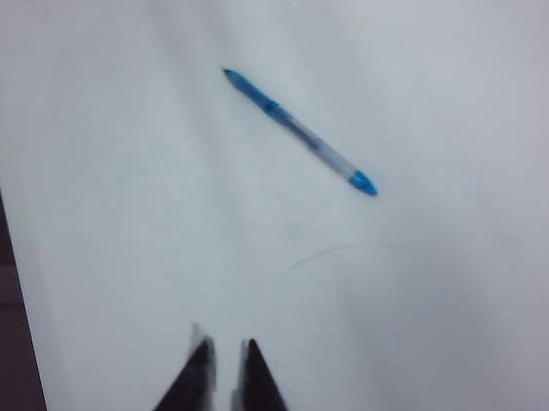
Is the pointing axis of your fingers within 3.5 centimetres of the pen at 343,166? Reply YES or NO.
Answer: NO
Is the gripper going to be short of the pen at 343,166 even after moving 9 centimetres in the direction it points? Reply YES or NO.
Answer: YES
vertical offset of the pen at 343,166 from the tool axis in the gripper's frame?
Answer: 6.3 centimetres down
